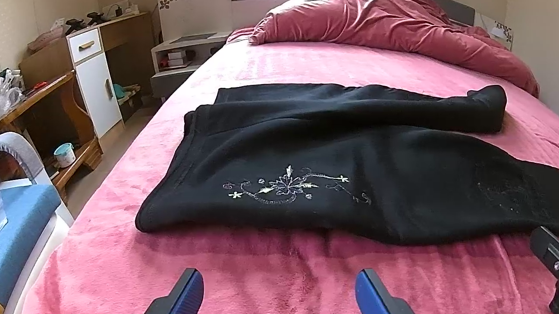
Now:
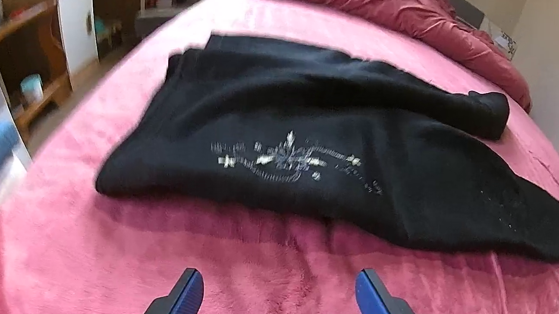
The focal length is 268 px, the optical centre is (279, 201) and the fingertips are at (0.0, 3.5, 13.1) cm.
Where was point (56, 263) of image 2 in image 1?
[106, 285]
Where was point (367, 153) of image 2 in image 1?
[356, 171]
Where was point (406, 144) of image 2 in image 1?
[395, 157]
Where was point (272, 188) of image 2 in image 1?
[272, 210]
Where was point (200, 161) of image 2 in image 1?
[215, 198]
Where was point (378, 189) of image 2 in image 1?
[366, 200]
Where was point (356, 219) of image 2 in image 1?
[349, 227]
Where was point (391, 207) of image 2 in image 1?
[381, 214]
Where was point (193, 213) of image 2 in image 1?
[213, 238]
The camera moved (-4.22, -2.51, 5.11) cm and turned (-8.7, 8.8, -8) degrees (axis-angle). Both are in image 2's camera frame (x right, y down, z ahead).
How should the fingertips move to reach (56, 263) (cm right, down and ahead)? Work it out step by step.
In image 1: (106, 285)
Lens distortion: too large to triangulate
Estimated depth ≈ 15.8 cm
Right of the camera ≈ -18.2 cm
Down from the camera ≈ 5.0 cm
Offset = (right, down, depth) - fingertips = (-18.2, 5.0, 15.8) - (0.0, 3.5, 13.1) = (-18.2, 1.5, 2.7) cm
Between the fingers? no
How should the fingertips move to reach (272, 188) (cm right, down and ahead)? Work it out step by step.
In image 1: (272, 210)
Lens distortion: small
With the camera's turn undone = (272, 210) rotated by (8.7, -8.8, 8) degrees = (232, 165)
Disparity in x = 232 - 272 = -40 px
Pixels from centre = 232 - 279 = -47 px
Depth = (focal length × move right - pixels from centre × move ahead) / disparity = (268 × (-4.22) - (-47) × 5.11) / (-40) = (-1130.96 - (-240.17)) / (-40) = -890.79 / (-40) = 22.3 cm
Right of the camera = (x - centre x) × depth / focal length = (272 - 279) × 22.3 / 268 = -0.6 cm
Down from the camera = (y - centre y) × depth / focal length = (188 - 201) × 22.3 / 268 = -1.1 cm
Offset = (right, down, depth) - fingertips = (-0.6, -1.1, 22.3) - (0.0, 3.5, 13.1) = (-0.6, -4.6, 9.2) cm
Between the fingers? no
